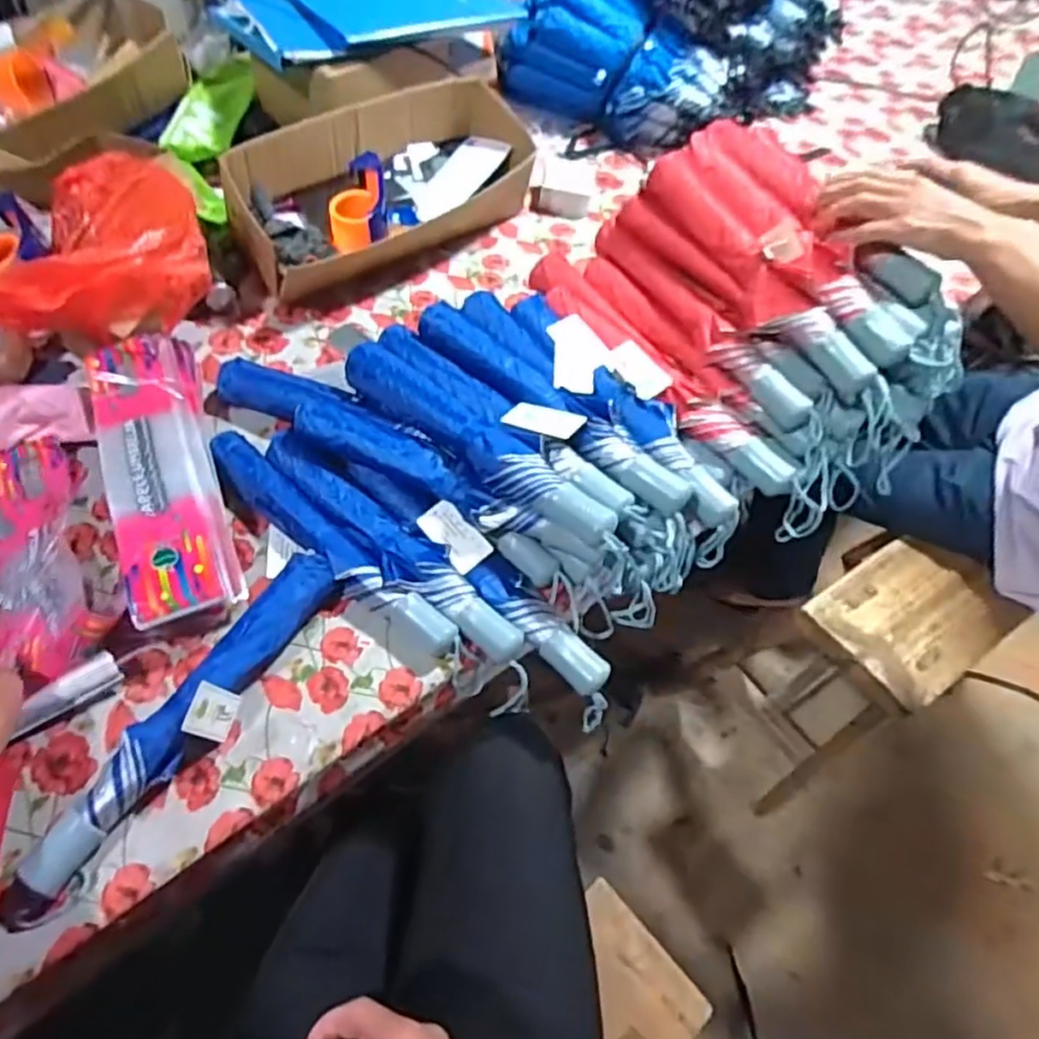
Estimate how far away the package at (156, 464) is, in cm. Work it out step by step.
Edges: (130, 339), (193, 616)
Physical size ≈ 29.4 cm
Size in the image = √((193 − 130)² + (616 − 339)²) = 284 px
Focal length ≈ 680 px
Distance from the camera = focal length × physical size ÷ size in the image = 680 × 29.4 ÷ 284 = 70.4 cm
